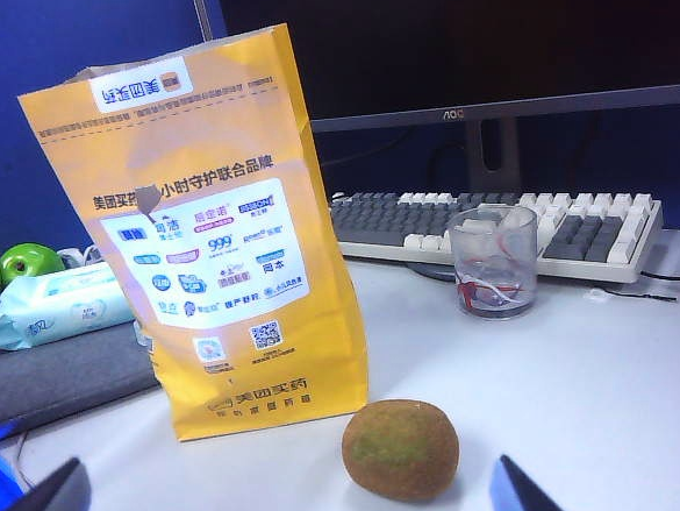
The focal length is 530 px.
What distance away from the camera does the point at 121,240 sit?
0.337m

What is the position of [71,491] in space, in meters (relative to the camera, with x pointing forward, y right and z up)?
(0.088, -0.045, -0.039)

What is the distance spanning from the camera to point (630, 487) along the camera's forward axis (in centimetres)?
30.7

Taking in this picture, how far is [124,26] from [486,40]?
23.46 inches

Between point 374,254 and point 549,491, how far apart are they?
379mm

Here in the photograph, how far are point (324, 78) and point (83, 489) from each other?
0.606 metres

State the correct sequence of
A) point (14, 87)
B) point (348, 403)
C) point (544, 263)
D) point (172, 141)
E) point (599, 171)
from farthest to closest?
point (14, 87)
point (599, 171)
point (544, 263)
point (348, 403)
point (172, 141)

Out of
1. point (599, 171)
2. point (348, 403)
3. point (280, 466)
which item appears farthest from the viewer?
point (599, 171)

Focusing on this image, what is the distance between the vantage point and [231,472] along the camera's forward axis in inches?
14.88

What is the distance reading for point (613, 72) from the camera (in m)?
0.468

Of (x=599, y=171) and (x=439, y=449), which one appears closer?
(x=439, y=449)

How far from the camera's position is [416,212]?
27.05 inches

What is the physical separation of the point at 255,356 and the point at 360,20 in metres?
0.397

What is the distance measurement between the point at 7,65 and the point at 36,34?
6.4 centimetres

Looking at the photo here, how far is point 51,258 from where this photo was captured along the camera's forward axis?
2.317ft

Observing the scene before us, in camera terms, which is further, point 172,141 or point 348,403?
point 348,403

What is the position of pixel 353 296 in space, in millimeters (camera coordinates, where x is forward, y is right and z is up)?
(400, 11, -31)

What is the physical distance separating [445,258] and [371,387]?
8.07 inches

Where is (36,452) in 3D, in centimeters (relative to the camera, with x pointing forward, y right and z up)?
(44.2, -25.3, -16.4)

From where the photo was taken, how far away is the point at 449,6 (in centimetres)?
52.1

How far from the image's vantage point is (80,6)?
78.4 centimetres

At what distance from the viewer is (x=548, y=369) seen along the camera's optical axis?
16.56 inches

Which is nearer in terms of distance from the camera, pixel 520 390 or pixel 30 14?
pixel 520 390
